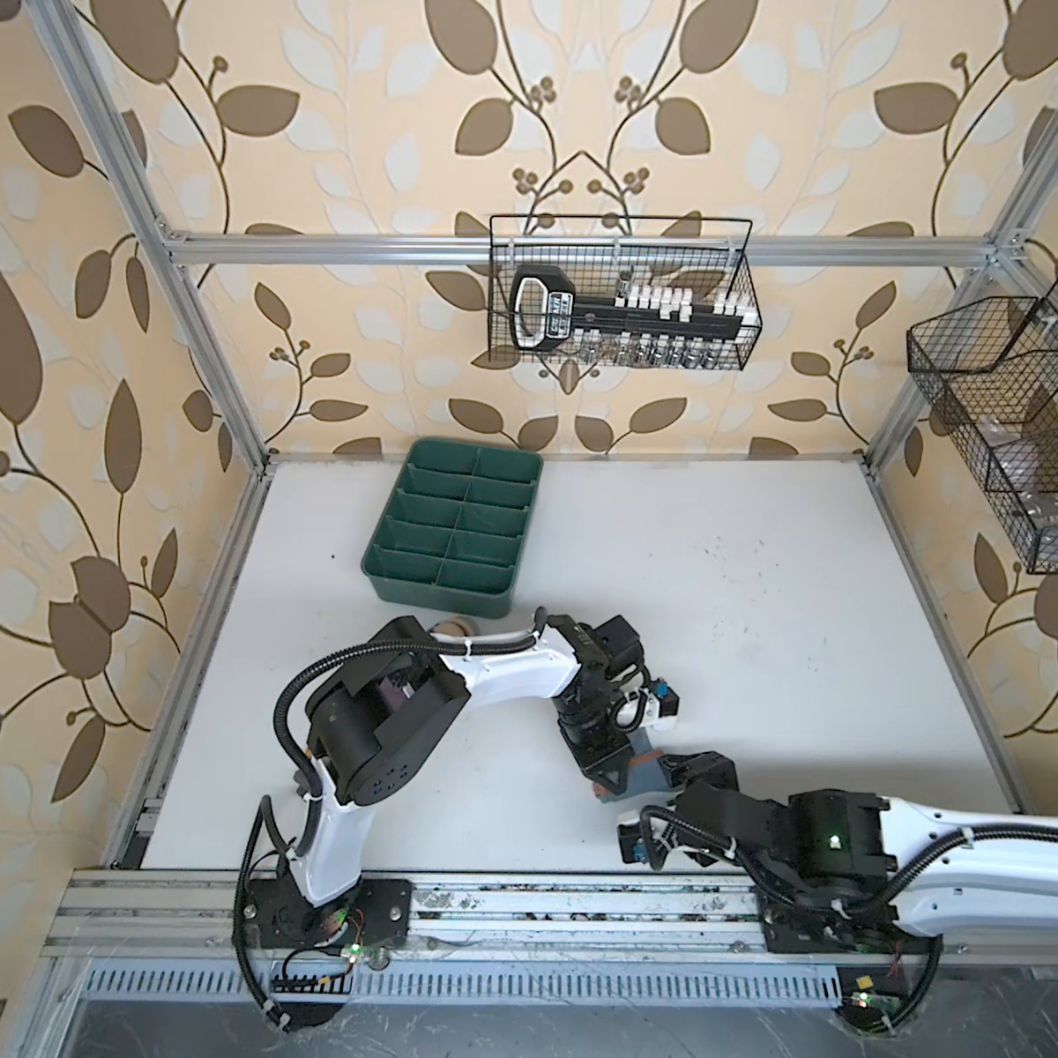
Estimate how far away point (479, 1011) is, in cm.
69.9
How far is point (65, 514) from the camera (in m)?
0.78
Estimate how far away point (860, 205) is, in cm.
90.2
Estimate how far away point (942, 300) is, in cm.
100.5
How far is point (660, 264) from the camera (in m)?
0.93
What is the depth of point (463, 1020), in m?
0.69
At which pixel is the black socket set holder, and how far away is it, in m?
(638, 324), 0.847 m
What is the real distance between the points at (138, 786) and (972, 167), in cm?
140.0
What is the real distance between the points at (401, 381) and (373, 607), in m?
0.40
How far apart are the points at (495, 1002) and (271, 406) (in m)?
0.97
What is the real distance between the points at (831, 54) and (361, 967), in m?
1.18
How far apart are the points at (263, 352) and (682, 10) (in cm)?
76.6
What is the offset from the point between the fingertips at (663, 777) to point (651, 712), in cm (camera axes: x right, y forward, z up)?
-1.2, 0.7, 7.6
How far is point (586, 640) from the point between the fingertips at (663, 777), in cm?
22.4
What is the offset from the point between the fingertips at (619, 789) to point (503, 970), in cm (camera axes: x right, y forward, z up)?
-14.4, -11.3, -15.4
